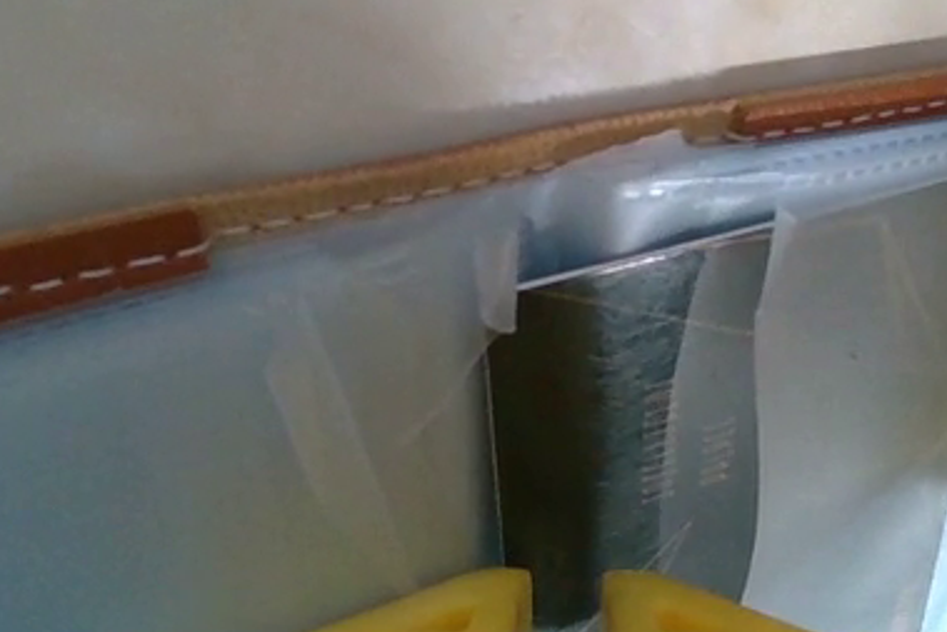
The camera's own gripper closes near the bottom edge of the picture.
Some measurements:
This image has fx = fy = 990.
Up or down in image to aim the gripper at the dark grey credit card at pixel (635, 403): up
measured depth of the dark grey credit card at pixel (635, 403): 3.5 in
